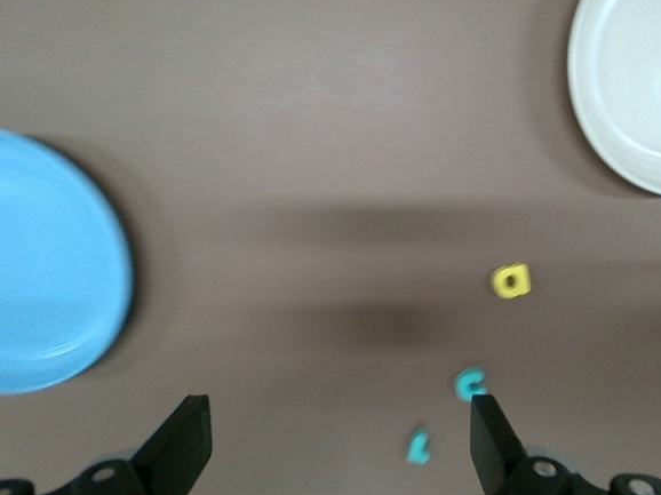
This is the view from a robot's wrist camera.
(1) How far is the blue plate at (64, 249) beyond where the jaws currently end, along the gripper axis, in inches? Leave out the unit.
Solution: 6.8
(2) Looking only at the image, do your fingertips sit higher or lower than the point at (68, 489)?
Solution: higher
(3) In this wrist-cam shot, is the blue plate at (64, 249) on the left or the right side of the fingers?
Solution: left
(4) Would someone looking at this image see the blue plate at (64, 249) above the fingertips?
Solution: yes
